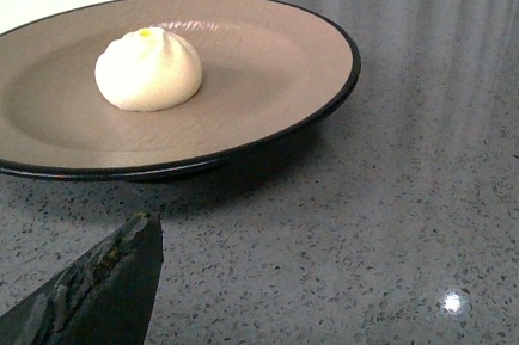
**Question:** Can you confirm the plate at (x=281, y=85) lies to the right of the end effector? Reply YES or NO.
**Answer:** NO

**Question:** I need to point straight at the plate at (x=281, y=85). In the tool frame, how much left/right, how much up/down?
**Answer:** Go 2.3 centimetres to the left and 5.6 centimetres down.

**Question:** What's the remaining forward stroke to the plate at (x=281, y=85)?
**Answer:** The plate at (x=281, y=85) is 18.1 centimetres ahead.

